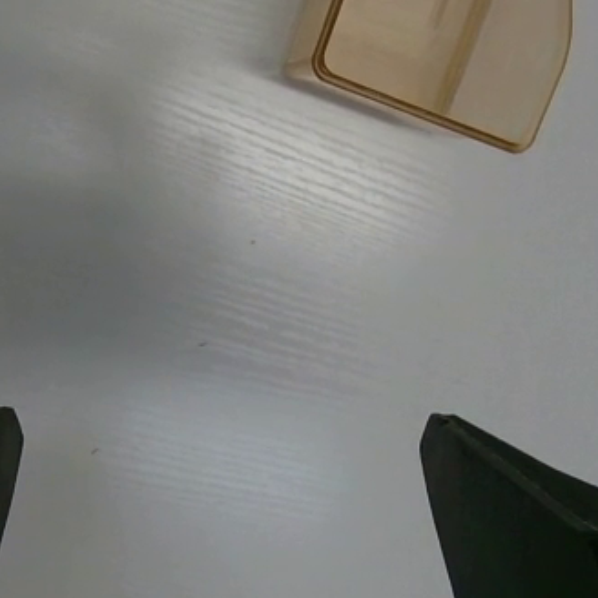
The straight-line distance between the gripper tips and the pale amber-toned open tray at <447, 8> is 8.6 inches.
